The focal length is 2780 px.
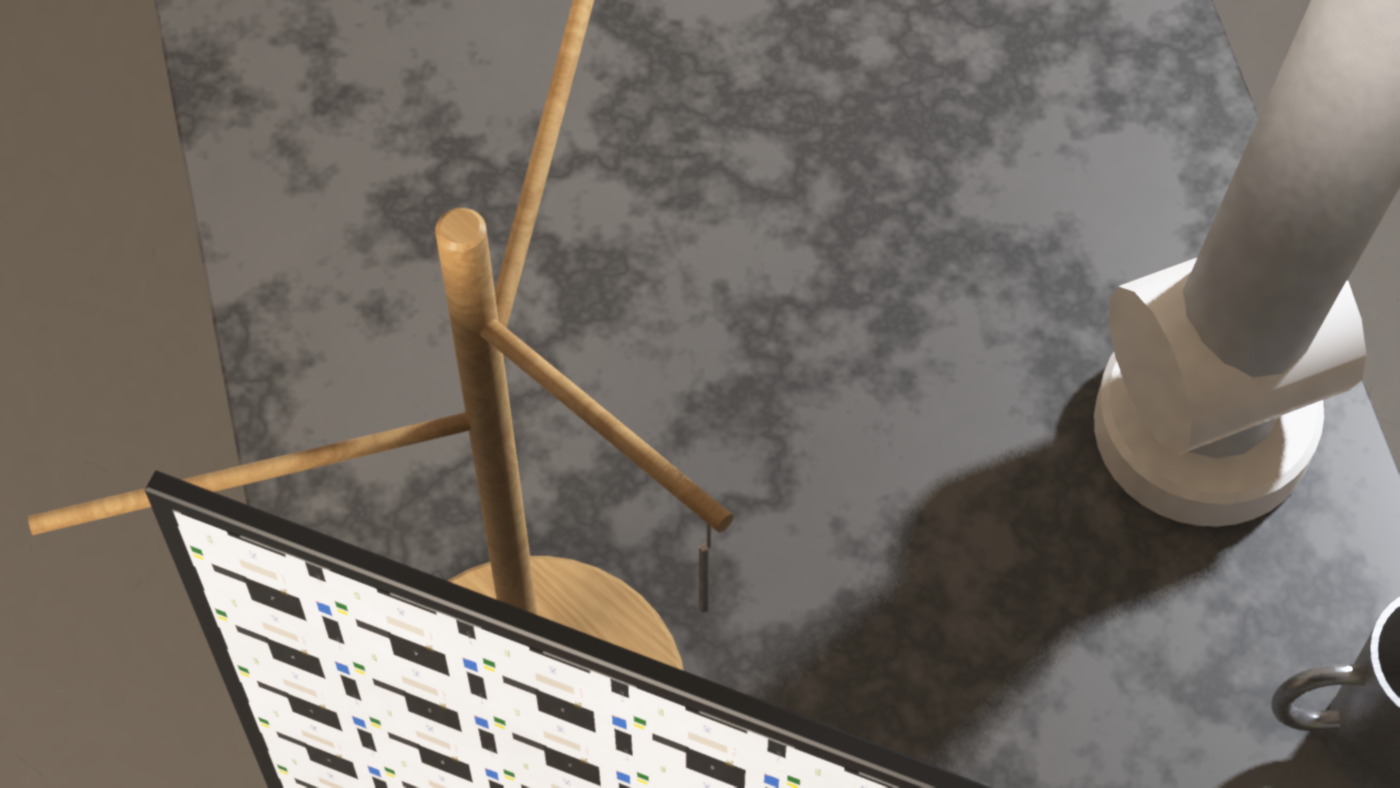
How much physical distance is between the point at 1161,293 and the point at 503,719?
1.595ft

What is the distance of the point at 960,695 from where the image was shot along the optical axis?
1376mm

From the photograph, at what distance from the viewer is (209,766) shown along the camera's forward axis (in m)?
2.18

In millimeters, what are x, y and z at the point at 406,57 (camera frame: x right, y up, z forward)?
(-164, 188, 1550)

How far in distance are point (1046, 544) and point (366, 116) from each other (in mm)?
444

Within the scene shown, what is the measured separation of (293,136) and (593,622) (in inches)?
13.41

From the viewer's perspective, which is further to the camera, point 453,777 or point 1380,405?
point 1380,405

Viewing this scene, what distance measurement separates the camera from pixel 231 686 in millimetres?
1062

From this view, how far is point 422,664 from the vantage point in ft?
3.11

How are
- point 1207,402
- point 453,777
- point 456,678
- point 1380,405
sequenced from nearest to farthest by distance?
1. point 456,678
2. point 453,777
3. point 1207,402
4. point 1380,405

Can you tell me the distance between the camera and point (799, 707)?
4.503 feet

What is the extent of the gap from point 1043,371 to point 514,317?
0.922ft

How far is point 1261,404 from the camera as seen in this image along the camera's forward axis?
1326mm

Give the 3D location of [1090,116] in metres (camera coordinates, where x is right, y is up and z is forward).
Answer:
(0.216, 0.153, 1.532)

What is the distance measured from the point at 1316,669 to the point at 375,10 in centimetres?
64.4

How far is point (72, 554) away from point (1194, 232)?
3.649 ft

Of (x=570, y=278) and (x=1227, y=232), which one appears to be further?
(x=570, y=278)

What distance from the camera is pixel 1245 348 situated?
128.9cm

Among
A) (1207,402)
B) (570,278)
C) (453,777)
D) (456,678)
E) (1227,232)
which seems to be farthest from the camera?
(570,278)

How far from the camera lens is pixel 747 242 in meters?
1.50

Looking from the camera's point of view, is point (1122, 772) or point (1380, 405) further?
point (1380, 405)

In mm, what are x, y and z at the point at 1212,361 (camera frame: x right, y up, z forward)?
(241, 15, 1307)

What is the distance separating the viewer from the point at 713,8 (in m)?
1.56
